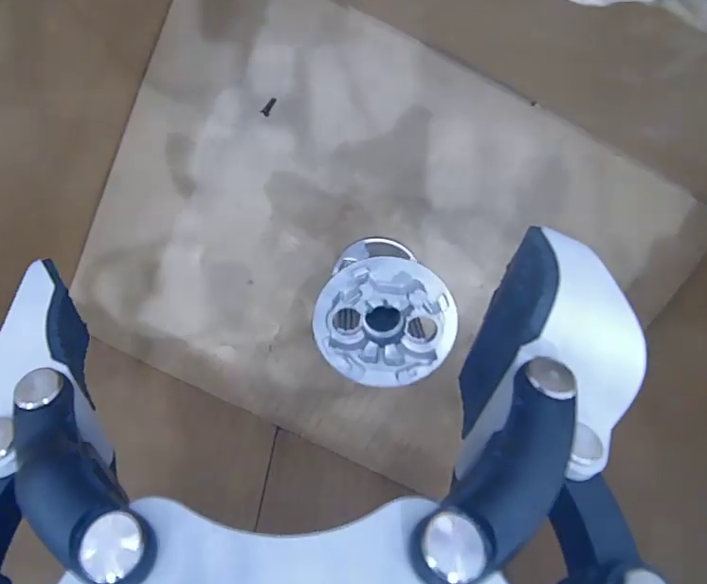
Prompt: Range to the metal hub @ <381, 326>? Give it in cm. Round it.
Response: About 20 centimeters

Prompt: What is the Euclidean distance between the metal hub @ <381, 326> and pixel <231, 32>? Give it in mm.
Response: About 152 millimeters

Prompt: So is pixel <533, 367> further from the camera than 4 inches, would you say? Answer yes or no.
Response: No

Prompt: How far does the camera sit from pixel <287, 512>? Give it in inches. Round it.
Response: About 10 inches

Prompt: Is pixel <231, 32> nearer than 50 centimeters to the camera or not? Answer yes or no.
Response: Yes

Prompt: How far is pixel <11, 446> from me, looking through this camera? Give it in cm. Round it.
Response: About 8 centimeters

